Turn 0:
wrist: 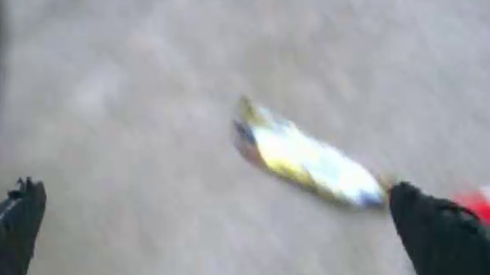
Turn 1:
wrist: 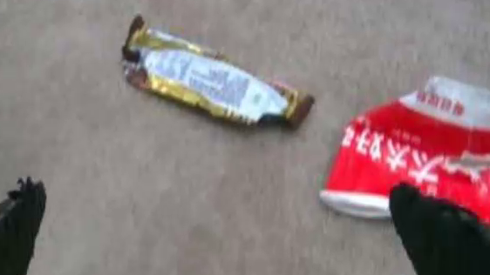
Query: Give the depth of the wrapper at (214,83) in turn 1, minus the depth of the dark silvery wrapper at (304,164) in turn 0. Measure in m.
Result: -0.082 meters
